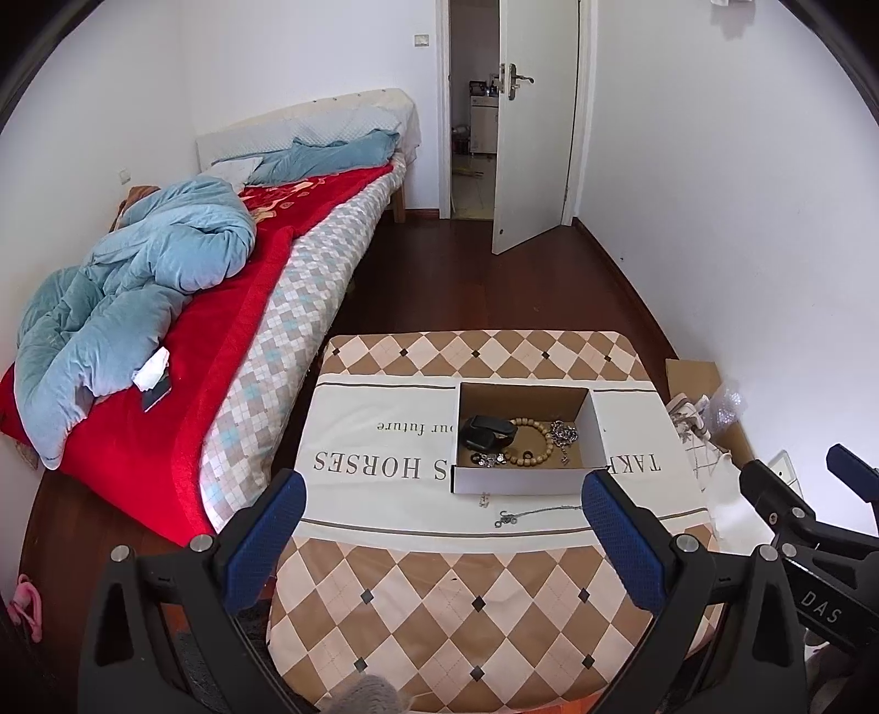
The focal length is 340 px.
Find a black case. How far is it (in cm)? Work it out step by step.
Position in the image: (487, 431)
Opposite edges: (459, 430), (514, 439)
Apparent size = √((514 - 459)² + (439 - 430)²) = 56 px
Physical size ≈ 7.1 cm
Distance from the camera = focal length × physical size / apparent size = 340 × 7.1 / 56 = 43.1 cm
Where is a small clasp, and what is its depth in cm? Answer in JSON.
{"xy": [484, 500], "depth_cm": 38.8}
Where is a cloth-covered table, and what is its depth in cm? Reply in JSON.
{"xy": [440, 593], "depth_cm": 31.0}
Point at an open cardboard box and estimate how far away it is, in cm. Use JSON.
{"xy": [522, 481], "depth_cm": 36.1}
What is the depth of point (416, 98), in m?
1.550
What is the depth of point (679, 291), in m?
1.064
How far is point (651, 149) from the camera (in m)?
1.049
